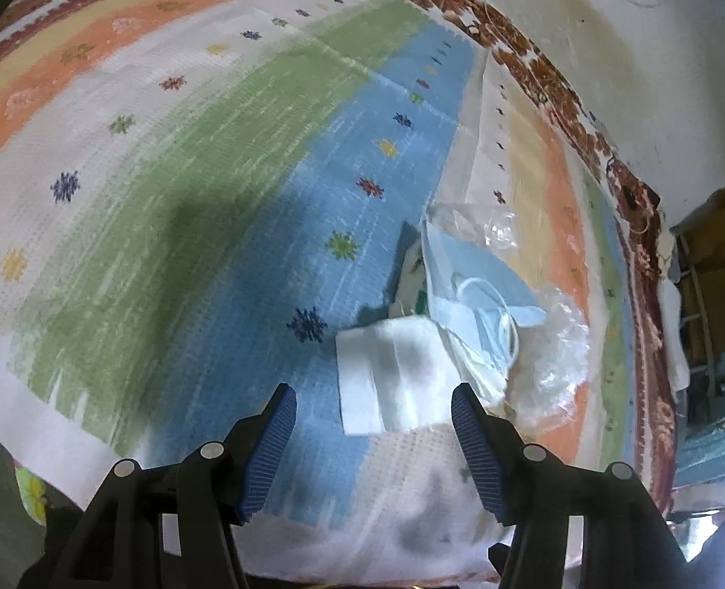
> Can you measure the white tissue at (x=394, y=372) to the spot at pixel (x=551, y=383)?
[1] 20.4 centimeters
[2] 14.5 centimeters
2
> Which one is closer to the lens, the spot at pixel (x=159, y=199) or the spot at pixel (x=521, y=332), in this image?
[1] the spot at pixel (x=521, y=332)
[2] the spot at pixel (x=159, y=199)
2
> Find out if the blue face mask at (x=477, y=286) is farther than 26 centimeters from the camera
[1] Yes
[2] No
2
> Could you work out the distance between the blue face mask at (x=477, y=286) and the spot at pixel (x=159, y=199)?
[1] 10.1 centimeters
[2] 19.5 centimeters
2
> So how much further back is the spot at pixel (x=624, y=378) than the spot at pixel (x=551, y=383), then?
[1] 20.7 centimeters
[2] 9.5 centimeters
1
> Tell me how far into the scene the white tissue at (x=394, y=372) sits, measured from the camera.
[1] 16.8 centimeters
[2] 30.0 centimeters
1
> Camera distance of the spot at pixel (x=546, y=325)?
[1] 7.8 centimeters
[2] 40.2 centimeters
[3] 23.3 centimeters
[4] 13.5 centimeters
3
